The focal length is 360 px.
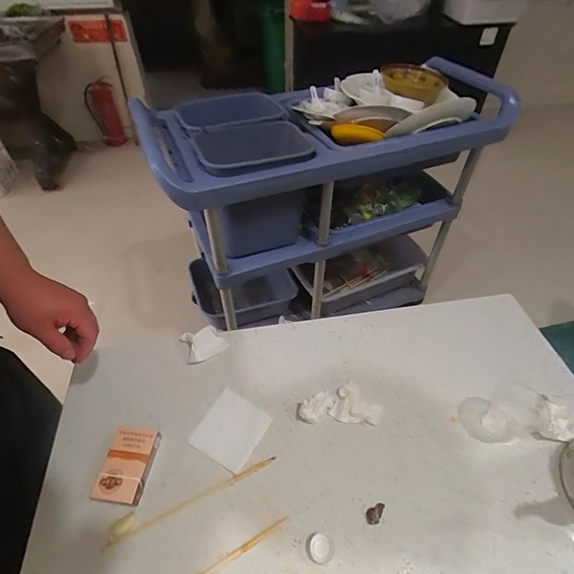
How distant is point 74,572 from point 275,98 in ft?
3.502

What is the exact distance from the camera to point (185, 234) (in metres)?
1.926

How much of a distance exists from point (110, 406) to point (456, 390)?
1.771ft

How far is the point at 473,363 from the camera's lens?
23.45 inches

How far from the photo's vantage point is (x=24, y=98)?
1790 mm

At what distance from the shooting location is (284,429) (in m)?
0.529

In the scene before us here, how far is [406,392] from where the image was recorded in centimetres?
56.7

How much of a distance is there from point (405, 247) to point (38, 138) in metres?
2.006

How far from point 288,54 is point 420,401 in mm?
1984

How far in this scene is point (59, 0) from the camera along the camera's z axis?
65.07 inches

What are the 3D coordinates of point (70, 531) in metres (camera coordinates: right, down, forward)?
(-0.263, 0.298, 0.441)

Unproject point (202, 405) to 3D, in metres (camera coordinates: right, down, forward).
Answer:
(-0.130, 0.182, 0.555)

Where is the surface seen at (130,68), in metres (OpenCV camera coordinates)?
(-0.832, -1.158, 1.920)

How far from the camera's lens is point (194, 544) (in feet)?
1.429

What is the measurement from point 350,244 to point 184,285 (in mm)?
968

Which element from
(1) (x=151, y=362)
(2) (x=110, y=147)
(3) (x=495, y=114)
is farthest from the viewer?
(2) (x=110, y=147)

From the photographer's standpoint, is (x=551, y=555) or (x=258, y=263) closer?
(x=551, y=555)

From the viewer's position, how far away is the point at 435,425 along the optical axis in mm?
533

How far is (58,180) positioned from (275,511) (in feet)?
7.319

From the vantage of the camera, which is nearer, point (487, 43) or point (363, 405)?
point (363, 405)

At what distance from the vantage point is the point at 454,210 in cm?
116.1

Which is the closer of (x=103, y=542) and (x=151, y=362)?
(x=103, y=542)

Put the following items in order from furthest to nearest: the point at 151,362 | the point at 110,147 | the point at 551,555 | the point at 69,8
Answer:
the point at 110,147 > the point at 69,8 > the point at 151,362 > the point at 551,555
